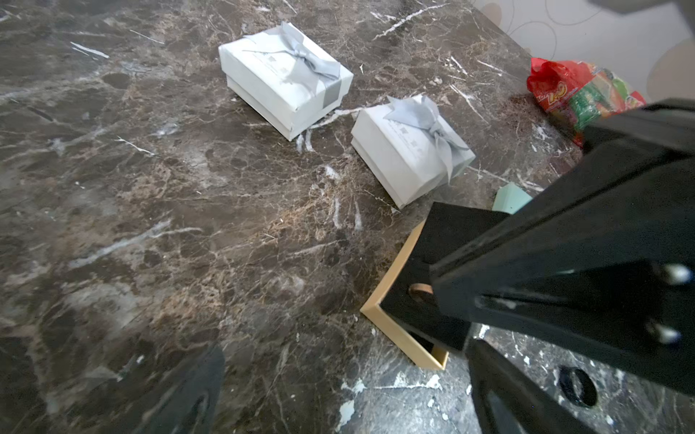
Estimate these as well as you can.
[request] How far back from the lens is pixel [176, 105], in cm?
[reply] Approximately 18.5 cm.
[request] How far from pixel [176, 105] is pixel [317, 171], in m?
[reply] Approximately 0.116 m.
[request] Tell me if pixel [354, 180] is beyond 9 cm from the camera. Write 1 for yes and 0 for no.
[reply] 1
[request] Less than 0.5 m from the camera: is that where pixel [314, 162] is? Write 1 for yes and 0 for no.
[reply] 1
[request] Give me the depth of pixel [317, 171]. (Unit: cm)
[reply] Approximately 19.5 cm.
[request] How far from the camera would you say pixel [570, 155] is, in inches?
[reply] Approximately 13.1 in.
